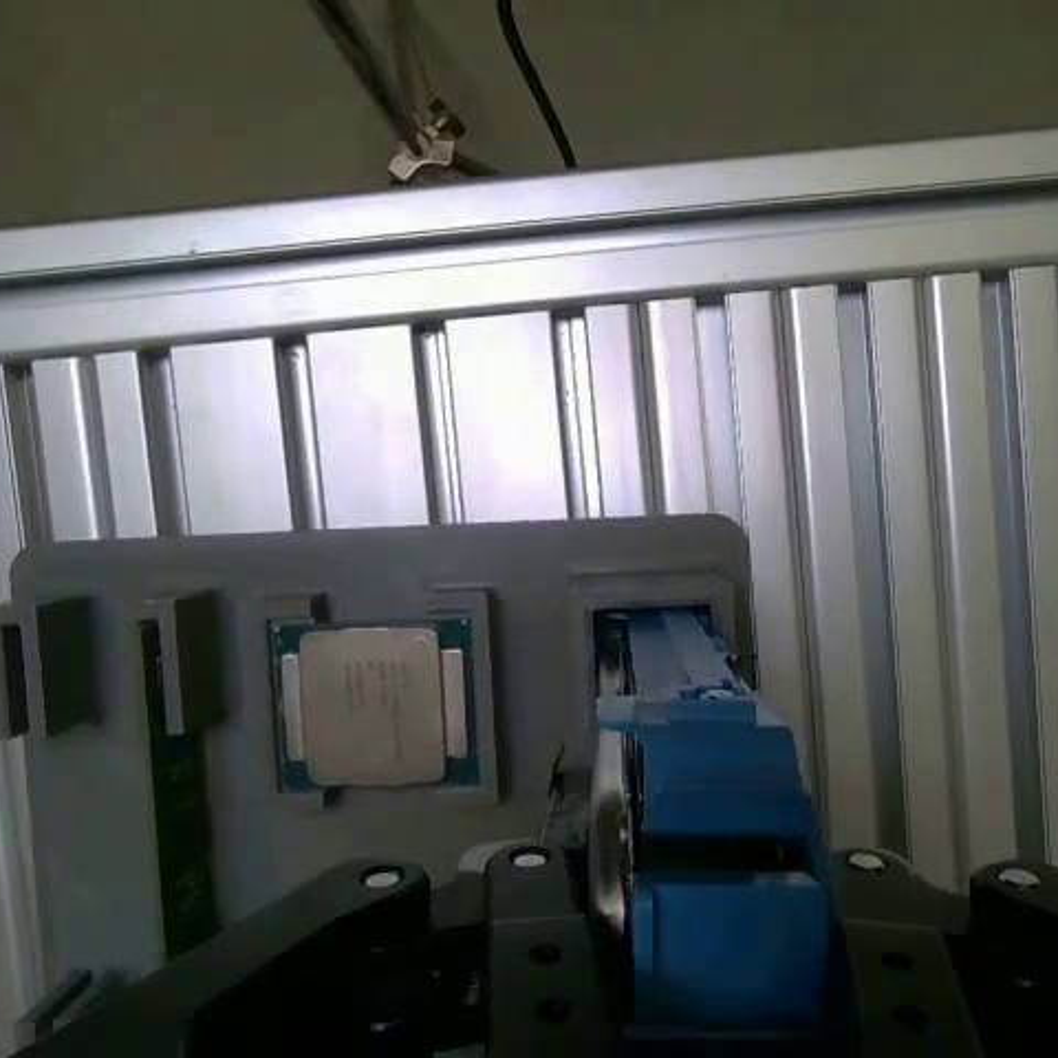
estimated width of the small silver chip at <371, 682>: 3.6 cm
